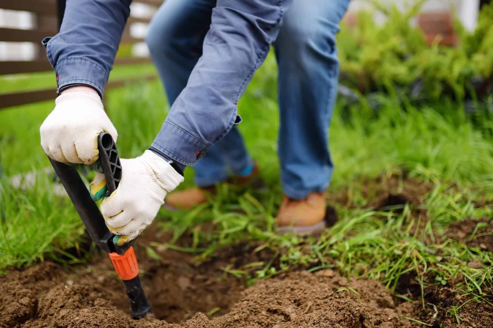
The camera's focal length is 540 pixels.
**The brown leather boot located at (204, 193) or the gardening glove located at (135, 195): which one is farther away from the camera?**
The brown leather boot.

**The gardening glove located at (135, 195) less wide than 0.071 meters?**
No.

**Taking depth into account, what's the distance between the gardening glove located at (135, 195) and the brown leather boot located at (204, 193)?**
Around 57.7 centimeters.

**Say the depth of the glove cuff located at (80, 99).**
Around 83.3 centimeters.

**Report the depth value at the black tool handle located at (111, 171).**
Around 78.8 centimeters.

